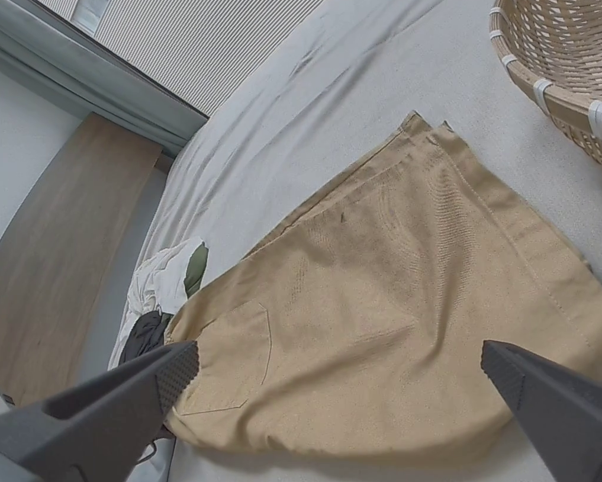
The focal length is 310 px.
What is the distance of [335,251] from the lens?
288 millimetres

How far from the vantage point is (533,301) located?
0.436 ft

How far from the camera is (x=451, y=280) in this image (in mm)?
183

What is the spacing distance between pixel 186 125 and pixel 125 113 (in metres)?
0.284

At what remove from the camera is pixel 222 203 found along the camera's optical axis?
61.6cm

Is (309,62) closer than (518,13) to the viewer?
No

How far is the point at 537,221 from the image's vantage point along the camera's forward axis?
150 mm

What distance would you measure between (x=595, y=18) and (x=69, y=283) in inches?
52.16

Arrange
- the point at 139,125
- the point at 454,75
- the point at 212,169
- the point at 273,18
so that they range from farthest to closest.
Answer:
1. the point at 139,125
2. the point at 273,18
3. the point at 212,169
4. the point at 454,75

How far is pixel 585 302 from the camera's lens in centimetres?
10.8

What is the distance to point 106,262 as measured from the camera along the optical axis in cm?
104.2

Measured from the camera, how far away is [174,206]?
3.101ft

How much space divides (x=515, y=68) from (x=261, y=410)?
0.294 meters

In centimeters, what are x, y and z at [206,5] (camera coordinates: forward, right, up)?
(95.3, -39.2, 87.8)

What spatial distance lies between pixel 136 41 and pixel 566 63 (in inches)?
57.54

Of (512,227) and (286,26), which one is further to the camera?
(286,26)

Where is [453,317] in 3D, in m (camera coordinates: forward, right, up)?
(0.173, 0.091, -0.048)

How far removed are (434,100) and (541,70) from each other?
0.124 meters

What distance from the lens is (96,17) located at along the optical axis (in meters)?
0.963

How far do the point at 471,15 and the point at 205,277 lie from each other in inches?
22.23

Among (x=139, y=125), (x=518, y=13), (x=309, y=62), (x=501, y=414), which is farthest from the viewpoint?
(x=139, y=125)

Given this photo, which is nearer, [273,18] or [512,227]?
[512,227]

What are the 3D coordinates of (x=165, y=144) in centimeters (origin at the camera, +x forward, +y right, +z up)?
(136.7, -65.4, 43.7)
